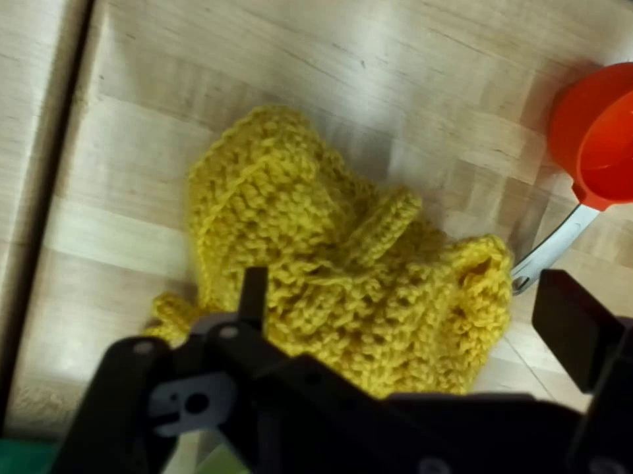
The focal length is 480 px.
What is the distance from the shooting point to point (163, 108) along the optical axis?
21.9cm

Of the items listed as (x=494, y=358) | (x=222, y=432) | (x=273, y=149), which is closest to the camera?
(x=222, y=432)

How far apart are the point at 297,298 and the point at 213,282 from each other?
0.042 metres

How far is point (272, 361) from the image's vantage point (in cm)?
10.0

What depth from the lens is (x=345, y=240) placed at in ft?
0.650

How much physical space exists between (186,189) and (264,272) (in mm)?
101

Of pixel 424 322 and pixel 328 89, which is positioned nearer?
pixel 424 322

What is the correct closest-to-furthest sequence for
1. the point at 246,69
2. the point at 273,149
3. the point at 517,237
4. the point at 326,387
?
the point at 326,387
the point at 273,149
the point at 246,69
the point at 517,237

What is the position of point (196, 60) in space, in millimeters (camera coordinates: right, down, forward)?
(-53, -78, 214)

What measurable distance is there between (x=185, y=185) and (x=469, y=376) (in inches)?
6.29

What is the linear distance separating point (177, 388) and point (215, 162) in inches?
4.44

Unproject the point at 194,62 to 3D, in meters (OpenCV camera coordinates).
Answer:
(-0.054, -0.077, 0.214)

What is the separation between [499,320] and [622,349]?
110 mm

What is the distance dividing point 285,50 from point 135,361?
163 mm

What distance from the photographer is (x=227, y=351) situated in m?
0.108

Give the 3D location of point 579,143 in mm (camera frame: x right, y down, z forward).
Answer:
(120, -43, 222)

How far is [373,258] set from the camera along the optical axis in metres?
0.194

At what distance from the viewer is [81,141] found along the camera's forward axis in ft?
0.715

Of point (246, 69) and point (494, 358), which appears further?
point (494, 358)

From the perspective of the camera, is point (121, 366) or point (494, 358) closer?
point (121, 366)

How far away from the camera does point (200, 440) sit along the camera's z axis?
0.941ft

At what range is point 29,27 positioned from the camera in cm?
19.9

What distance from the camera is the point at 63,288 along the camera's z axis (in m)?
0.240
